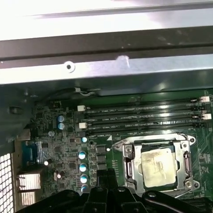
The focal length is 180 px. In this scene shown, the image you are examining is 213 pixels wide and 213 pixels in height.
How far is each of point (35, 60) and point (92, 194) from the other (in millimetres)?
81

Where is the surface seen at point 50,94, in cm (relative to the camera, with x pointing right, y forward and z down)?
(-5.5, 16.8, -1.1)

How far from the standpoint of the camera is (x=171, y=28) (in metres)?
0.075

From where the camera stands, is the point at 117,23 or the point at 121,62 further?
the point at 117,23

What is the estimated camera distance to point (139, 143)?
219 mm

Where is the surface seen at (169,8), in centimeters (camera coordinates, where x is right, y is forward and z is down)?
(9.0, 25.9, -14.2)

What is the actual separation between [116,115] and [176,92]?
3.18 inches

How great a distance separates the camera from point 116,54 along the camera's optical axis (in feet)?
0.245

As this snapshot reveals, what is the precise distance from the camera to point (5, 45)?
0.071 metres

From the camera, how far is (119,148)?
220mm

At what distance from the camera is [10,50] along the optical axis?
71 mm

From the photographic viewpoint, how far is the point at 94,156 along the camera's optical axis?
0.711ft

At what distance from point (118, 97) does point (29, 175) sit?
13.4 centimetres

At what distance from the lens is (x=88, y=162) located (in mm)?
216

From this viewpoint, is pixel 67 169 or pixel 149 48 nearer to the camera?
pixel 149 48

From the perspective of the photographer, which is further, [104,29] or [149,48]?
[104,29]

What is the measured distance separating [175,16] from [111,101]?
6.22 inches

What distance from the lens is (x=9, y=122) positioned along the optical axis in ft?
0.434

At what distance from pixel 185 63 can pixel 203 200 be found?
0.213 metres

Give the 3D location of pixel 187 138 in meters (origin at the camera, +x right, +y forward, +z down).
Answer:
(0.100, 0.221, 0.040)

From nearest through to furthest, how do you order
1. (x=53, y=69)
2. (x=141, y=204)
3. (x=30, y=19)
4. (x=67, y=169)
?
(x=53, y=69), (x=141, y=204), (x=67, y=169), (x=30, y=19)

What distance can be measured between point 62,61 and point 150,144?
175 mm

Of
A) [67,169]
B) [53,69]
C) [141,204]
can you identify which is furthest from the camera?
[67,169]
